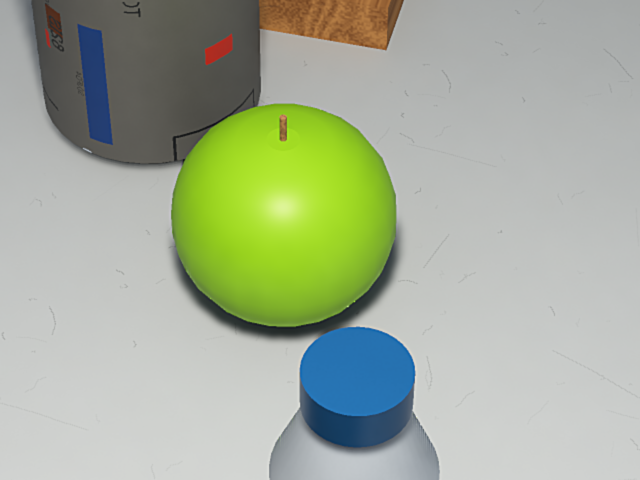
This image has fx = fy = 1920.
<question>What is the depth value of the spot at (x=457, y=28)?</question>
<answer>80.4 centimeters.</answer>
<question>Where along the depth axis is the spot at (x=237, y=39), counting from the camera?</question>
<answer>71.8 centimeters.</answer>
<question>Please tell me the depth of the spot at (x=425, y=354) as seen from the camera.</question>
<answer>68.2 centimeters.</answer>
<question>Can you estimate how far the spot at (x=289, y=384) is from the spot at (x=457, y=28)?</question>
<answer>20.3 centimeters.</answer>
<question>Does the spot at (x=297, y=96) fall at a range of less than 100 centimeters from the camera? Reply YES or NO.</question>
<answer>YES.</answer>
